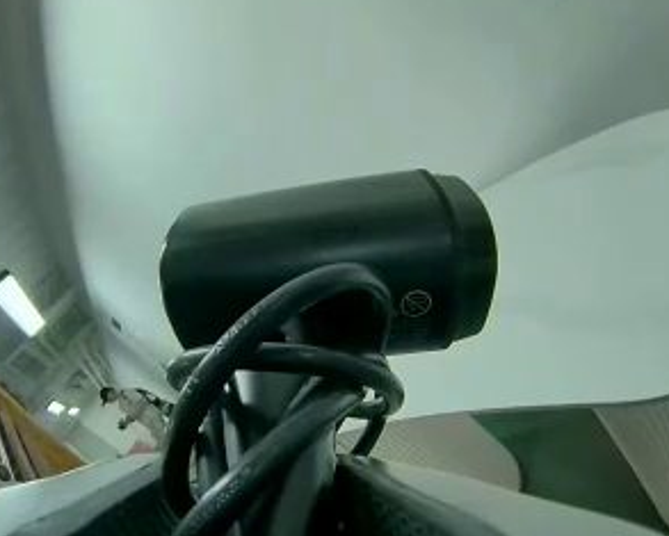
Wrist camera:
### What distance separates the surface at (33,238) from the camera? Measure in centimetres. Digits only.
202.9

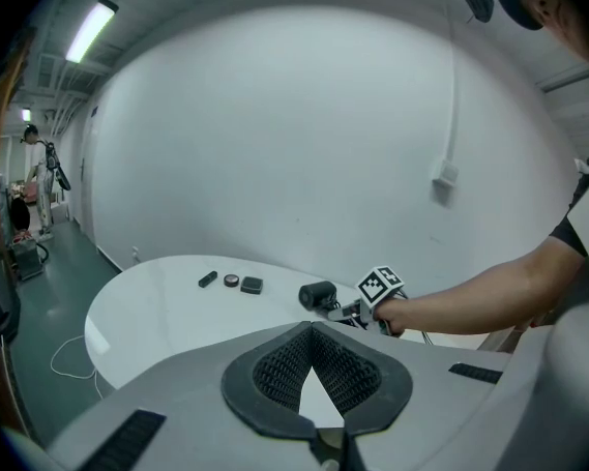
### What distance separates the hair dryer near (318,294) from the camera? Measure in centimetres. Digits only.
44.9

